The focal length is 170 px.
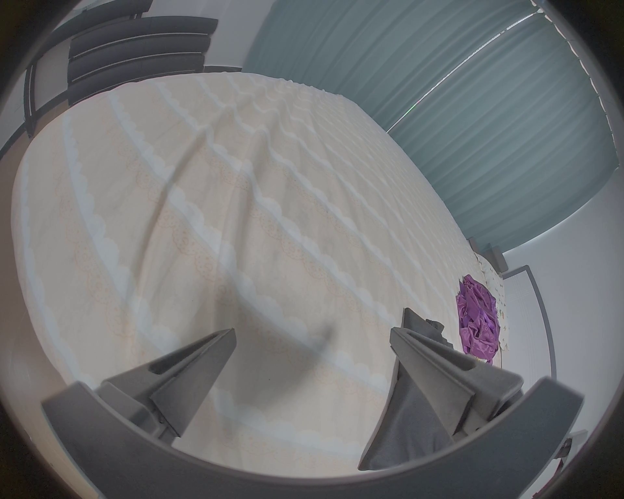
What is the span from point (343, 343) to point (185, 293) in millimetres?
140

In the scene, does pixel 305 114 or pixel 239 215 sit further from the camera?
pixel 305 114

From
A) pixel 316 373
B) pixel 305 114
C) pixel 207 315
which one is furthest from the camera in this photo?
pixel 305 114

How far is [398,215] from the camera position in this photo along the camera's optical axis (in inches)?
13.41

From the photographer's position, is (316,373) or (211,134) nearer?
(316,373)

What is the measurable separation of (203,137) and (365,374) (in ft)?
1.03

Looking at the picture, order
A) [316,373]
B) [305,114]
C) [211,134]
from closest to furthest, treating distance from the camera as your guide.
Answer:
[316,373], [211,134], [305,114]

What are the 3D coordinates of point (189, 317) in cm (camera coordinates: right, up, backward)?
(-8.0, -4.5, -9.2)

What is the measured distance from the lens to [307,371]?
0.12 metres

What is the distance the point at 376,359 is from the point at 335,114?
2.121 feet

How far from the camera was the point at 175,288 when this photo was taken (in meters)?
0.09

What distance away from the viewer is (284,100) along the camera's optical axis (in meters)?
0.30

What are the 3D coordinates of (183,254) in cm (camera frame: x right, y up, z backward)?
(-9.4, -0.3, -10.6)

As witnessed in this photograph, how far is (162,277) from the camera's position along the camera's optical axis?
0.09 metres

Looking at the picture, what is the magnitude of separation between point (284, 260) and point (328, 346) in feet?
0.29

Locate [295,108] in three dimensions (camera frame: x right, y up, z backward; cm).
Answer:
(-3.6, 32.5, -31.8)

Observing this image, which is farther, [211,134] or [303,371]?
[211,134]

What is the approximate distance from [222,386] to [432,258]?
0.46 metres

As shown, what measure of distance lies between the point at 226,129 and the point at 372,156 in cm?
40.4

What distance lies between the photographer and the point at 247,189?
153mm

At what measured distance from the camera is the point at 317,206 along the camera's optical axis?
0.21 meters

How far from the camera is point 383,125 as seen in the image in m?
1.12

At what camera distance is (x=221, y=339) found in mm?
76
